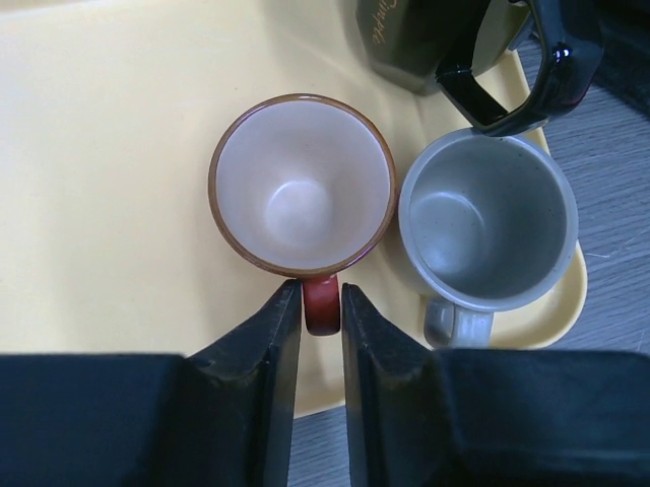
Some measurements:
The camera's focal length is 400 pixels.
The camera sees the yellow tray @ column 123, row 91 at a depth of 19 centimetres.
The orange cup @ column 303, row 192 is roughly 6 centimetres across.
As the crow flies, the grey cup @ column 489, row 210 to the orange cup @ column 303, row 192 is 9 centimetres.
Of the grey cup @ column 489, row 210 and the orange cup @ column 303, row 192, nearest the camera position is the orange cup.
